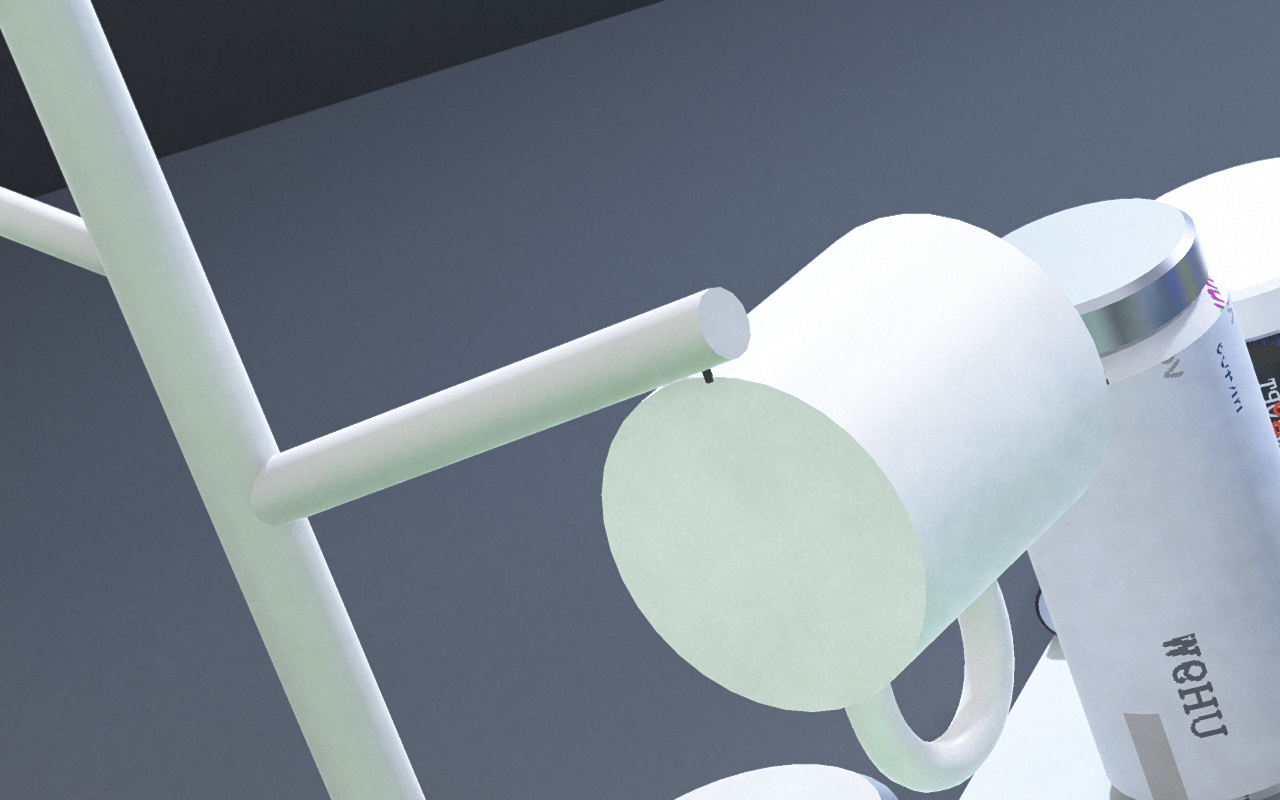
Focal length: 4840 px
Which one is deeper in the image, the jar seen at (1167,515) or the mug seen at (864,482)?
1) the mug
2) the jar
2) the jar
Depth of point (205,767) from the viewer?
1) 692 millimetres
2) 1411 millimetres
3) 2878 millimetres
2) 1411 millimetres
Checking: how far is point (1265,423) from my camera right now?
1) 476 millimetres
2) 746 millimetres
3) 1169 millimetres
3) 1169 millimetres
